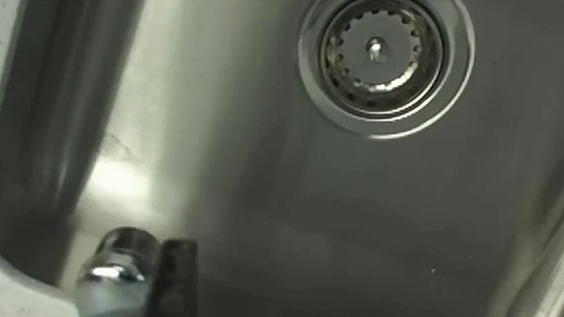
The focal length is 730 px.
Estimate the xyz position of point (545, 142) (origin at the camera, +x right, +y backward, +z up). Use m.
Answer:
(0.179, -0.504, 0.011)

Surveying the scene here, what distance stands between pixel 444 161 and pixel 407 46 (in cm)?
8.5

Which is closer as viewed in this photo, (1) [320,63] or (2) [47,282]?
(2) [47,282]

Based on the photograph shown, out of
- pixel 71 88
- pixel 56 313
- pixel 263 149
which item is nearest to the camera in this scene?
pixel 56 313

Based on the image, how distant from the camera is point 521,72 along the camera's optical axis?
0.494m

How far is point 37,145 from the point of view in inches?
18.45

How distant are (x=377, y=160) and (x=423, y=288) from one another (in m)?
0.105

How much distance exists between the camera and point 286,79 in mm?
507

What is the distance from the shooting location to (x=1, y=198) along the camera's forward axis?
0.415 metres

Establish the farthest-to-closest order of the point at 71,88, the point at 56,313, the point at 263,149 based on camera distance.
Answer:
the point at 263,149 → the point at 71,88 → the point at 56,313

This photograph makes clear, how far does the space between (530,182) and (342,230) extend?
135mm

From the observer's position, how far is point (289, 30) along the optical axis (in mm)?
496

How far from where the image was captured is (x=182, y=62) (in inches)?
19.72

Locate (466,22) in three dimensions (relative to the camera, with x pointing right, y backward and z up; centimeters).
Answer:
(12.2, -49.0, 9.1)

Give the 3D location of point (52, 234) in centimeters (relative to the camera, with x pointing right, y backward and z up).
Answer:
(-15.6, -48.7, -5.2)

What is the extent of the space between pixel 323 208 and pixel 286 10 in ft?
0.480

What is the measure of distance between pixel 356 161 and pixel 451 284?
11.7cm

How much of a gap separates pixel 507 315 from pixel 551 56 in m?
0.188

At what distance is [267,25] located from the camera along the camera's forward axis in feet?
1.620

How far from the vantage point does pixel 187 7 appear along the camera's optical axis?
0.487m

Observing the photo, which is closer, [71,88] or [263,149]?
[71,88]

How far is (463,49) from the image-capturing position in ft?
1.627

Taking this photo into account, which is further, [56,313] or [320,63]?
[320,63]
